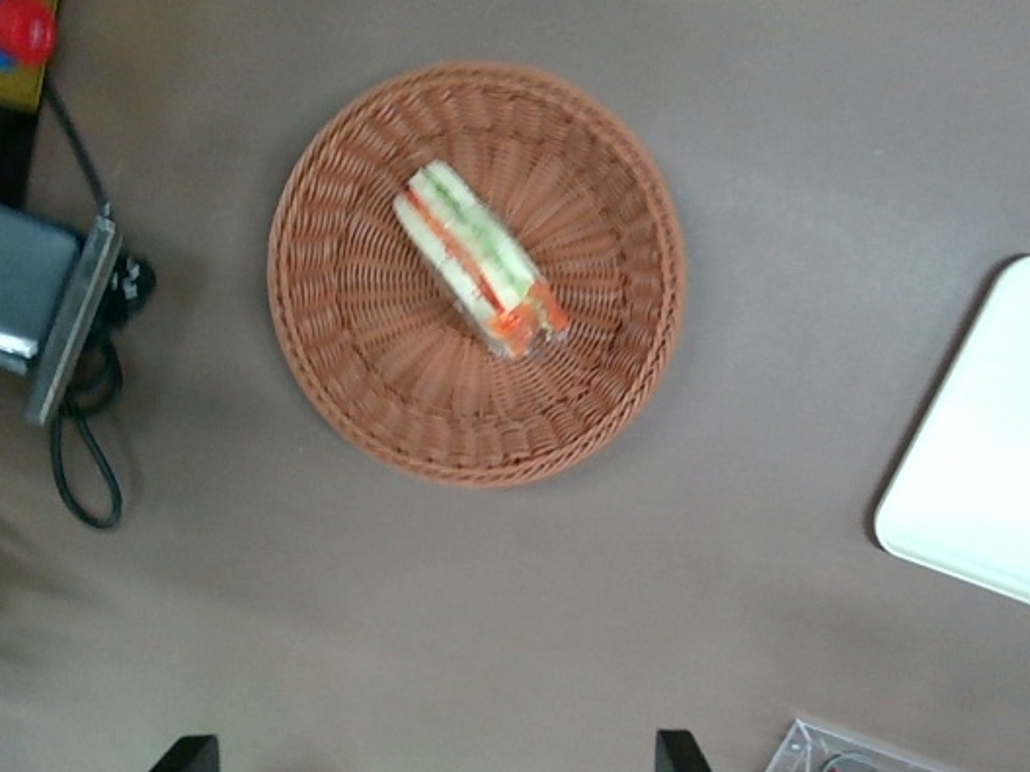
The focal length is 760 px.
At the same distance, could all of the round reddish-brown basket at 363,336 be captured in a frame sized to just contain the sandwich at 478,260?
no
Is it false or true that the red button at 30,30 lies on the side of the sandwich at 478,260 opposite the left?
false
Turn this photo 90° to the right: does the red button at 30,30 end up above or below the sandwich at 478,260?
above
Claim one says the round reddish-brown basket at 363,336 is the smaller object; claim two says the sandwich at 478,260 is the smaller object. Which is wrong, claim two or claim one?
claim one
